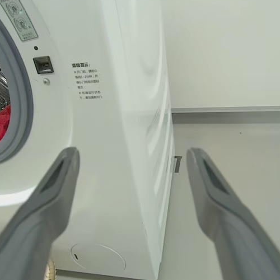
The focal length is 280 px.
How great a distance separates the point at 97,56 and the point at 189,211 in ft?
1.66

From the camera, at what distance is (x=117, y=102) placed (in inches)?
12.46

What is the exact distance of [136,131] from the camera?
387 mm

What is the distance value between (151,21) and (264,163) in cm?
52.6

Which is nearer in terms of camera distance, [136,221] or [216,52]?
[136,221]

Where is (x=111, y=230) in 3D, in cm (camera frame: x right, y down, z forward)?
(-4.9, 14.9, 44.6)

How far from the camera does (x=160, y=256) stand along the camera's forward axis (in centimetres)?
55.1

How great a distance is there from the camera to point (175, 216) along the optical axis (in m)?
0.68

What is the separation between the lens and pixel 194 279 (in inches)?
21.17

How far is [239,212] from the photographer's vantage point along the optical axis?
80 mm

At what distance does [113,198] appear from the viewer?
1.321ft

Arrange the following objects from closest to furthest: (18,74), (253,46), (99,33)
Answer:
(99,33) → (18,74) → (253,46)

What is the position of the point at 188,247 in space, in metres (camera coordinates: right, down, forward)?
(0.103, 0.236, 0.603)

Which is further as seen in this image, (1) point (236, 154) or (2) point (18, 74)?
(1) point (236, 154)

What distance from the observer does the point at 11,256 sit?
0.06m

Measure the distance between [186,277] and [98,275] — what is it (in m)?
0.18

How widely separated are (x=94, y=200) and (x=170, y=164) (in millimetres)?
377

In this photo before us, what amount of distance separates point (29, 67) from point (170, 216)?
492 millimetres

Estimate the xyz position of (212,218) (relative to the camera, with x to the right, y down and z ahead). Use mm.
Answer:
(22, 24, 86)

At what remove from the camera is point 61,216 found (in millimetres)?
83

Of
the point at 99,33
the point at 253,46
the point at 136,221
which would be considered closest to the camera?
the point at 99,33

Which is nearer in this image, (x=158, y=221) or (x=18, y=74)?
(x=18, y=74)

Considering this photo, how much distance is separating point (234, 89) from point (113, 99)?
26.94 inches
